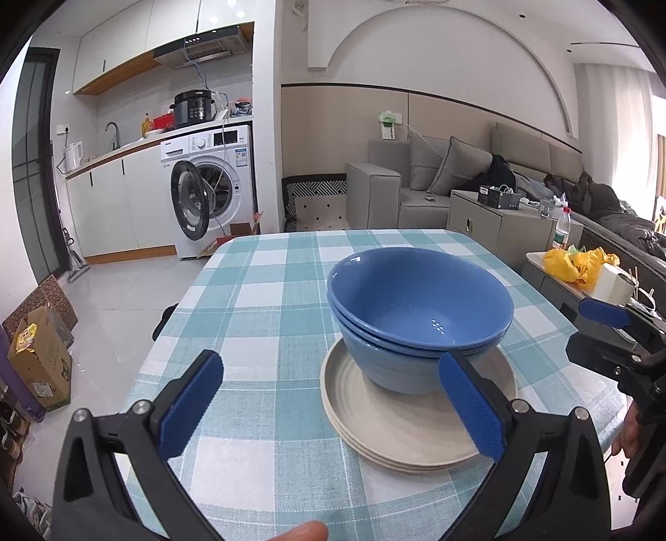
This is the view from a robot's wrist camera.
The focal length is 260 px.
Tell me the distance between the camera and the point at <178, 165>. A rough figure will do. Tell me briefly.

That's 1.2 m.

Does the camera see the point at <385, 115> at a greater distance than the point at <505, 271>?

yep

Depth-wise, which is further back, the point at <362, 381> or the point at <178, 193>? Tell me briefly.

The point at <178, 193> lies farther out.

Give me the range from the camera to the point at <281, 211>. A rough figure will do. Tell me briefly.

1.8 m from the camera.

please estimate depth for the point at <347, 212>
A rough figure will do. Tell me briefly.

It's roughly 2.1 m from the lens.

The point at <178, 193> is how far from the point at <385, 115>? A rough figure will do. Tell me briefly.

Approximately 1.6 m.

The point at <505, 271> to the point at <347, 212>, how far? A rough figure will do. Tell me briefly.

Straight line: 1.7 m.

